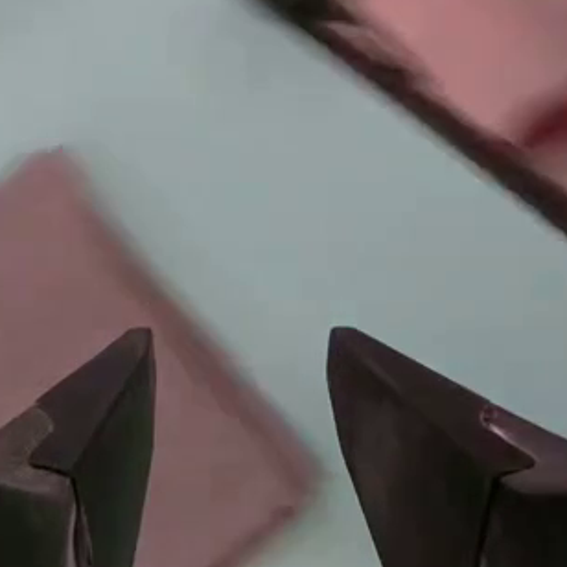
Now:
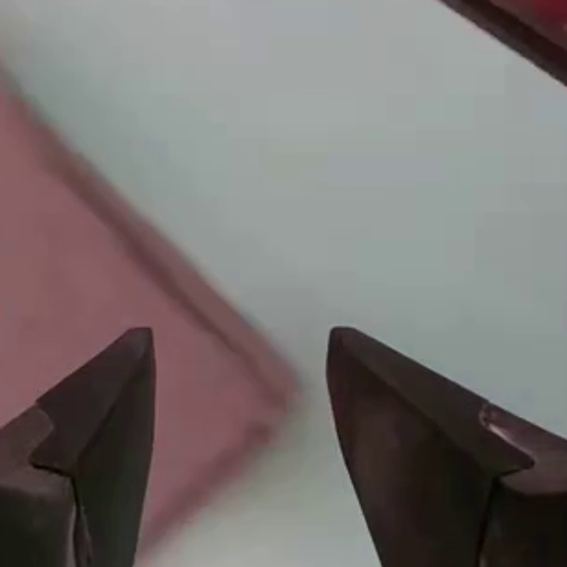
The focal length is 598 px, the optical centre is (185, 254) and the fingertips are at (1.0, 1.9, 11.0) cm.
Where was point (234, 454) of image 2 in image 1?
[261, 533]
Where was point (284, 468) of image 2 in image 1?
[306, 542]
